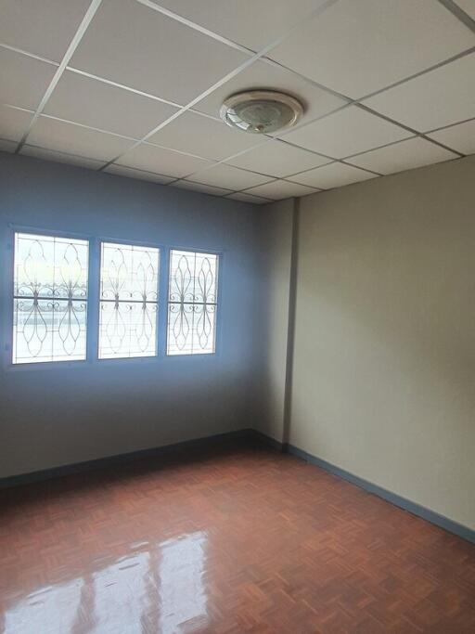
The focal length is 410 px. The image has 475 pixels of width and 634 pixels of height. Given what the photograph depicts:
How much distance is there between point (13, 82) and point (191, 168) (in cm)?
159

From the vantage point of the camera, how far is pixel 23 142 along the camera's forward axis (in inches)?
122

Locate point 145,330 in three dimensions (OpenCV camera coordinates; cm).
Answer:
(-94, 14, 419)

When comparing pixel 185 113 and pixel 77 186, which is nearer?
pixel 185 113

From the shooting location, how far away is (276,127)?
2.42 metres

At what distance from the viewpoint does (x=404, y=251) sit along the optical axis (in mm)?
3383

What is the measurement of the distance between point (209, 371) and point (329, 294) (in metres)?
1.59

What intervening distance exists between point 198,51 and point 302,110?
736 millimetres

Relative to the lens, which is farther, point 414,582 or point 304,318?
point 304,318

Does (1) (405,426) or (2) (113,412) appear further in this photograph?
(2) (113,412)

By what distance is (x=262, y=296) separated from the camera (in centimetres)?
482

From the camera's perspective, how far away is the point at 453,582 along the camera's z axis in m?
2.47

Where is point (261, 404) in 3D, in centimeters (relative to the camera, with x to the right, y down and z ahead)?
(28, 103, 484)

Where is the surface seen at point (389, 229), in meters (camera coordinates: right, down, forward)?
(1.30, -0.75, 3.50)

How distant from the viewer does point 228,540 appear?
283cm

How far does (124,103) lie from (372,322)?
8.45 ft

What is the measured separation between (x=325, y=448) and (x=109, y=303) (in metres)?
2.54

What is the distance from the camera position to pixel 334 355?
157 inches

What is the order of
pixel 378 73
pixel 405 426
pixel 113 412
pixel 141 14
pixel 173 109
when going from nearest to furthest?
pixel 141 14 < pixel 378 73 < pixel 173 109 < pixel 405 426 < pixel 113 412

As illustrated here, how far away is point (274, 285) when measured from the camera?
4.65 metres

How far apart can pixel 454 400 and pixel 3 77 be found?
349 centimetres

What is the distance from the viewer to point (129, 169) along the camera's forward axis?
3656mm

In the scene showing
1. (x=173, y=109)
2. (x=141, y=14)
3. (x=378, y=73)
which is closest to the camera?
(x=141, y=14)
